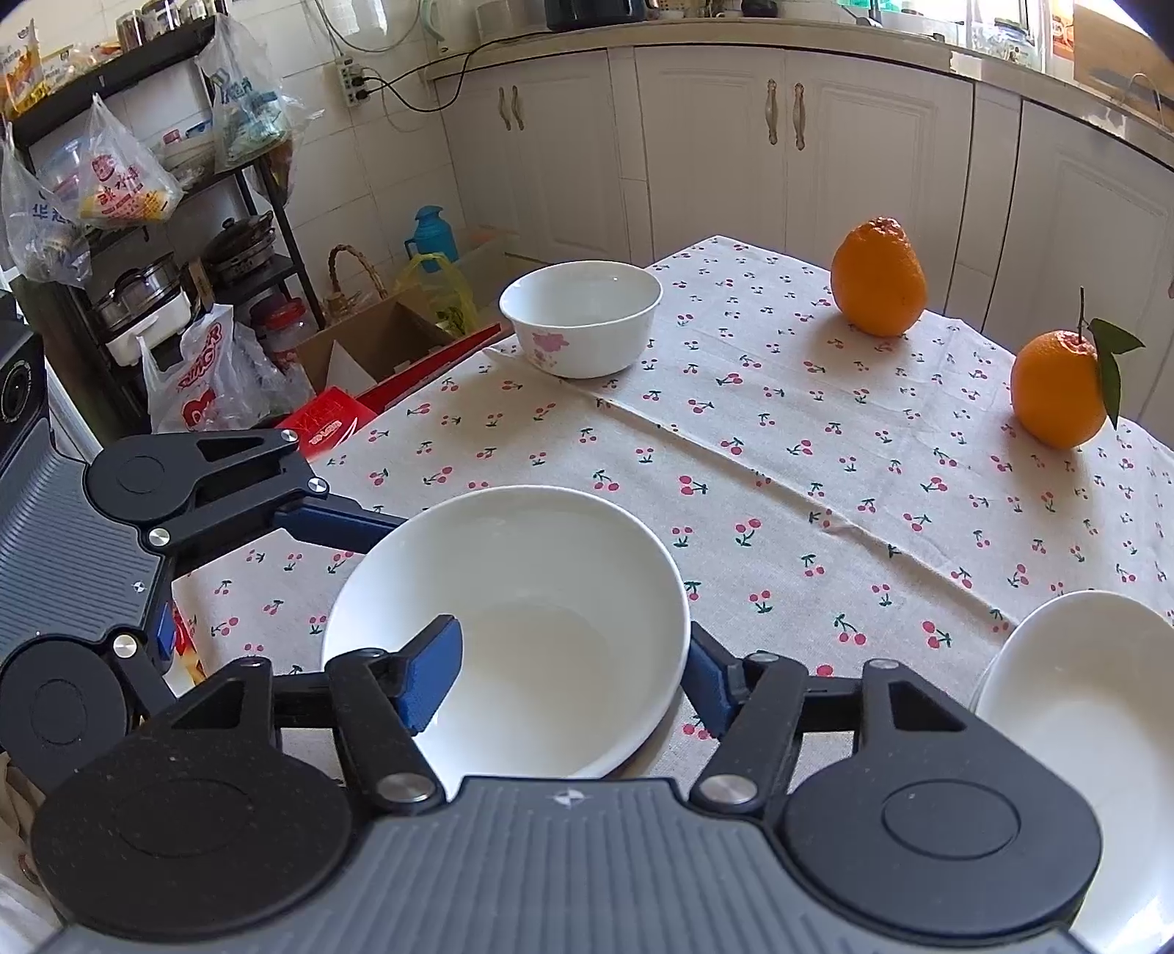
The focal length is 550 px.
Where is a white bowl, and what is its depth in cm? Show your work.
Position in the image: (596, 343)
Edge pixels: (513, 323), (653, 316)
Apparent size = √((653 - 513)² + (323 - 316)²) = 140 px
Actual size ≈ 8.7 cm
Depth = focal length · actual size / apparent size = 550 · 8.7 / 140 = 34.2 cm
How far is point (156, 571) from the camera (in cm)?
12.5
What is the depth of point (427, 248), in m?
1.550
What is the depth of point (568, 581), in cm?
17.3
